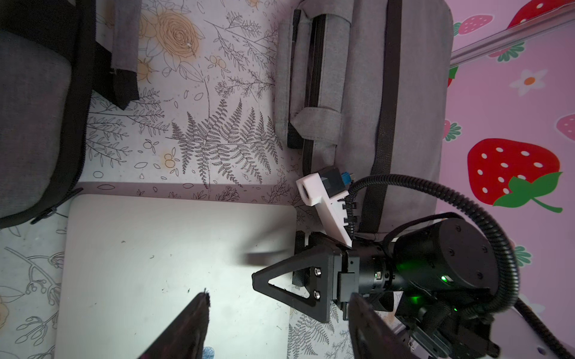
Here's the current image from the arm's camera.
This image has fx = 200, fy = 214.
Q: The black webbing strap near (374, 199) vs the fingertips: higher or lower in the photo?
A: higher
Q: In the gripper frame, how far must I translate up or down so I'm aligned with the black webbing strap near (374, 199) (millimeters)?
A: down by 63 millimeters
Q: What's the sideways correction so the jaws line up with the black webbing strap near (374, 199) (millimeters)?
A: right by 136 millimeters
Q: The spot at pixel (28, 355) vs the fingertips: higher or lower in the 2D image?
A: lower
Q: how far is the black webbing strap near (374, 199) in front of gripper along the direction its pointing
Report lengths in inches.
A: approx. 7.5 inches
